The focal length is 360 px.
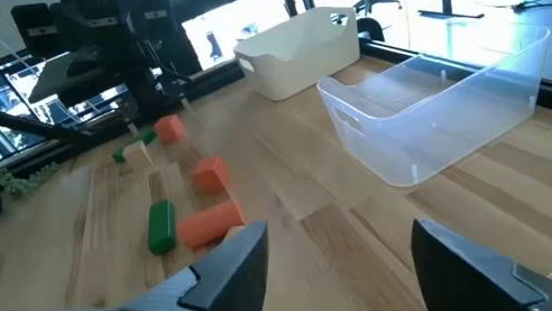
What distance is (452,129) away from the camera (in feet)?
1.039

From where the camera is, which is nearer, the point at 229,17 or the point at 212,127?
the point at 212,127

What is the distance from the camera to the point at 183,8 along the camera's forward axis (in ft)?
3.535

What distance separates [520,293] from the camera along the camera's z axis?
59mm

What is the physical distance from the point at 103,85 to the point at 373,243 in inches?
22.64

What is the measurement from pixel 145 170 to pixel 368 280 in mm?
402

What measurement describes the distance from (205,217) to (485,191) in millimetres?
260

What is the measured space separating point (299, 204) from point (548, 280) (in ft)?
1.016

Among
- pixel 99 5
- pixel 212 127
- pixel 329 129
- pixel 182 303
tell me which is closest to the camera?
pixel 182 303

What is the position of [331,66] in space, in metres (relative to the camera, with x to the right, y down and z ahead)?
(0.096, -0.151, 0.625)

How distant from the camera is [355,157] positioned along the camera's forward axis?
406mm

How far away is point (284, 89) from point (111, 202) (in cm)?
30.5

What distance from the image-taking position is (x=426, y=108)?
0.293 meters

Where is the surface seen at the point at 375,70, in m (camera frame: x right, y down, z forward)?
(0.163, -0.139, 0.591)

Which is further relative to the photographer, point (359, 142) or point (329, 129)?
point (329, 129)

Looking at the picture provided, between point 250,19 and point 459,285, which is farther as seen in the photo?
point 250,19

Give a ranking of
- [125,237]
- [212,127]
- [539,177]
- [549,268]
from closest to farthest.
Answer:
1. [549,268]
2. [539,177]
3. [125,237]
4. [212,127]

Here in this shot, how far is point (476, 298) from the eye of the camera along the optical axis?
6.8 cm

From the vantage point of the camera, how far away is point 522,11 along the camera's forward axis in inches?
107.01

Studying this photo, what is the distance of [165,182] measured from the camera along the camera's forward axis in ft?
1.663

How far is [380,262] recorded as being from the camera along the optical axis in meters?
0.277

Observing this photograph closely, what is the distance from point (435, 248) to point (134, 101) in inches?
28.27

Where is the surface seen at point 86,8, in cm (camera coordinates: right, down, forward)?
(-25.7, -20.0, 52.9)
